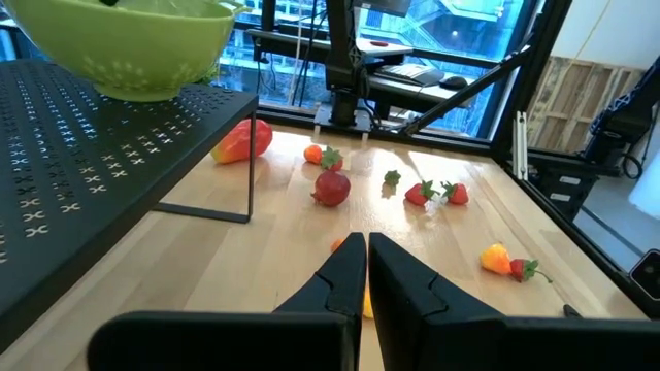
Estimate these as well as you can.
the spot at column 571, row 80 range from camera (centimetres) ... 305.7
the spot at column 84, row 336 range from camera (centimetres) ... 24.4
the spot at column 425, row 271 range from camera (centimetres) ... 7.6
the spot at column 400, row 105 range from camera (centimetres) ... 105.5
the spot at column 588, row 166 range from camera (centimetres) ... 76.0
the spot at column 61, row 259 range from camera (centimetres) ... 10.9
